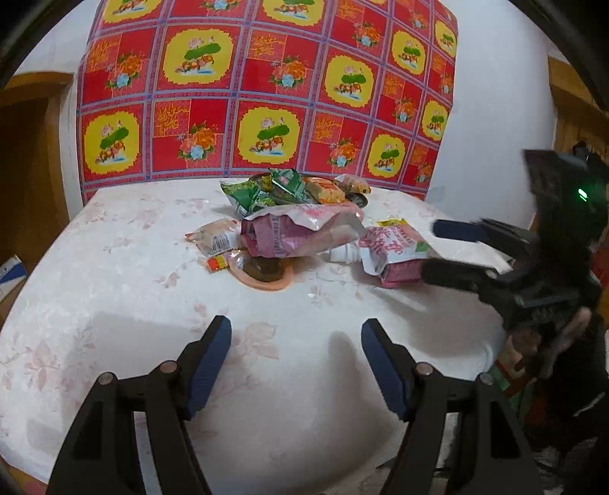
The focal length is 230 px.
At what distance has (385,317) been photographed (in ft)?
0.50

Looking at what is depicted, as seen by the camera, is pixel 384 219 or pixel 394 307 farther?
pixel 384 219

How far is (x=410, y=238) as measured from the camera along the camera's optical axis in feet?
0.61

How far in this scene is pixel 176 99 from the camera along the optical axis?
0.28 metres

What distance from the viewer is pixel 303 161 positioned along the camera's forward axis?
0.43 meters

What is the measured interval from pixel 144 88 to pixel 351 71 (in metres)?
0.38

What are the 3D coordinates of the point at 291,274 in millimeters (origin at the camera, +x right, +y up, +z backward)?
(-3, -11, -176)

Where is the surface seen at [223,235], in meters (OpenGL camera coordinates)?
(-0.055, 0.018, -0.171)

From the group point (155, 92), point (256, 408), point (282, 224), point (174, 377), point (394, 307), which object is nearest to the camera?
point (174, 377)

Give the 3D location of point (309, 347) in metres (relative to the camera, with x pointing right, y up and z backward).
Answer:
(0.008, -0.049, -0.123)

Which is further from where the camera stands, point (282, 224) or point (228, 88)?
point (228, 88)

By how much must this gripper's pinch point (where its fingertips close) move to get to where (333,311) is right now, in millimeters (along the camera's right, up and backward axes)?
(26, 0, -19)

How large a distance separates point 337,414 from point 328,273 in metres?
0.11

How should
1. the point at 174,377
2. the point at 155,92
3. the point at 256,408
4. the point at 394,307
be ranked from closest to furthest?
the point at 174,377, the point at 256,408, the point at 394,307, the point at 155,92

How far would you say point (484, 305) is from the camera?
0.18 m

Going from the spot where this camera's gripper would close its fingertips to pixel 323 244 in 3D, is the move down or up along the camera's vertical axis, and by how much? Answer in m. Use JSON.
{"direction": "up", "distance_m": 0.044}

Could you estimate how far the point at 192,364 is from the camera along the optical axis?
0.243 feet

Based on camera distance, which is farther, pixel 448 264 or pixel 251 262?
pixel 251 262

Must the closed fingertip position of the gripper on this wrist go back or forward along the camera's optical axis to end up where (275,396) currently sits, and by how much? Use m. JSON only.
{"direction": "back", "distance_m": 0.035}

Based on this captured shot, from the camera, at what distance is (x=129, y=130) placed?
27.2 centimetres

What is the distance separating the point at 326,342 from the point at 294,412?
0.155 feet

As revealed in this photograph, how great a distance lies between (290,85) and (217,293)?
15.17 inches

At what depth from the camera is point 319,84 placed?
13.62 inches

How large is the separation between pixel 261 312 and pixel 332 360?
51 millimetres

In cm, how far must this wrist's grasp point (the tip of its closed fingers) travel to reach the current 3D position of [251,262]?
5.6

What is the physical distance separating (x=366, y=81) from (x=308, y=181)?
27.7 cm

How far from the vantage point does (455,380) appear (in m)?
0.06
